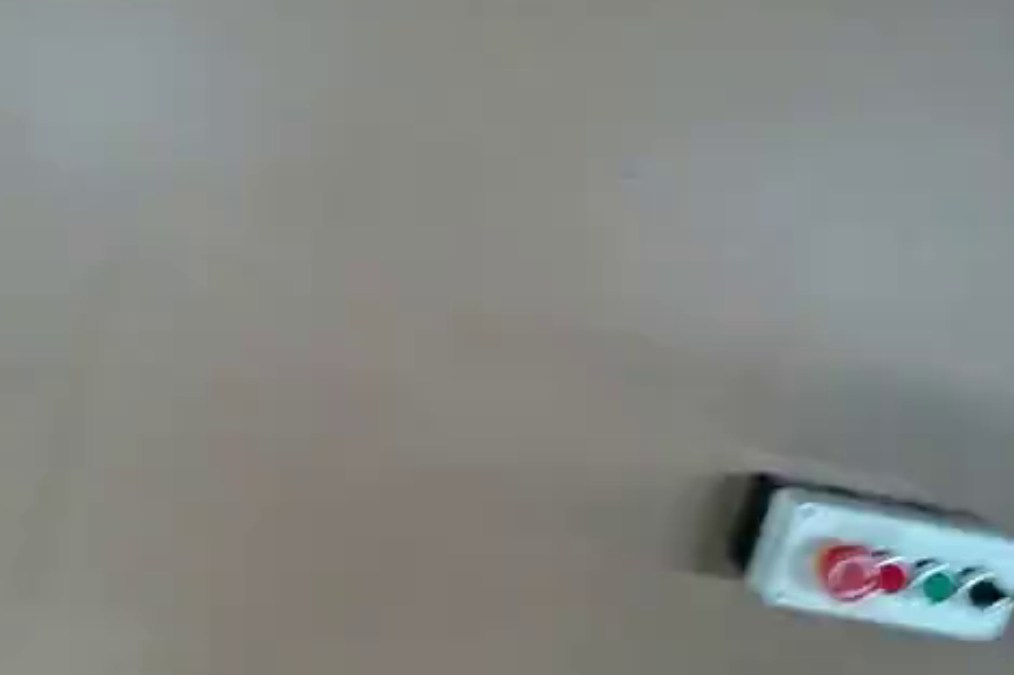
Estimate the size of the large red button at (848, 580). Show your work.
True span: about 3.5 cm
Opposite edges: (848, 544), (848, 600)
Span in the image = 600 - 544 = 56 px
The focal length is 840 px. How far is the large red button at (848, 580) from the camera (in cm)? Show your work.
Depth = focal length * true span / span in the image = 840 * 3.5 / 56 = 52.5 cm
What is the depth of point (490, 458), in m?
0.573
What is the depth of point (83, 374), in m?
0.542
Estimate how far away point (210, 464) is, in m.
0.563
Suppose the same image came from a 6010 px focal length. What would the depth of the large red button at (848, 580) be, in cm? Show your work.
Depth = focal length * true span / span in the image = 6010 * 3.5 / 56 = 375.6 cm
